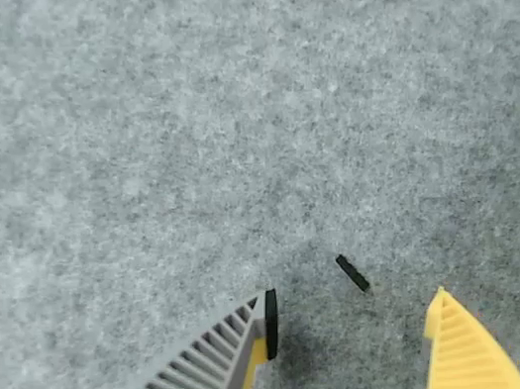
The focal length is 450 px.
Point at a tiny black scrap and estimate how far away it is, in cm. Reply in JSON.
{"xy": [352, 274], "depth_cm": 13.3}
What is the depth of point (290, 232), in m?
0.14
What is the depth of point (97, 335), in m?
0.13
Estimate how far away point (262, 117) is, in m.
0.14
